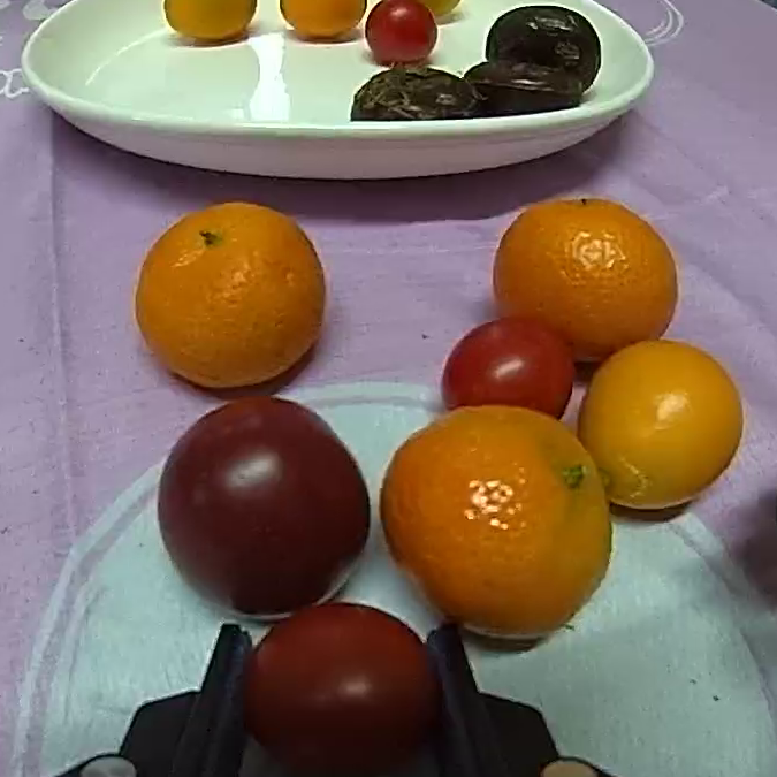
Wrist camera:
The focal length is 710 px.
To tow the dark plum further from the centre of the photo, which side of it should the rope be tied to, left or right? left
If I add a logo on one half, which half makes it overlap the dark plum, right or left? left
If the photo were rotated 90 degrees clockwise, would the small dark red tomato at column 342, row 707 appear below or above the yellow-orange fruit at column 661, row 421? above
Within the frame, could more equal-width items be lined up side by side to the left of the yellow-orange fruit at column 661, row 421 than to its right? yes
